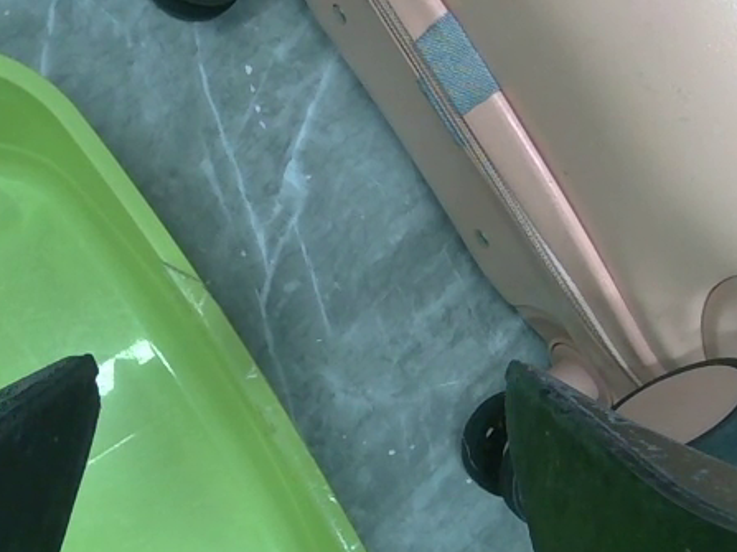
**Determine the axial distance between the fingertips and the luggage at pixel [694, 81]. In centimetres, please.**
7.4 cm

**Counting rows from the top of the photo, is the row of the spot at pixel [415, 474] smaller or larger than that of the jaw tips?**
Larger

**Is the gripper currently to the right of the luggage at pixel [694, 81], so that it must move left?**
No

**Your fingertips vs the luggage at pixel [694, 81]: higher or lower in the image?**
Lower

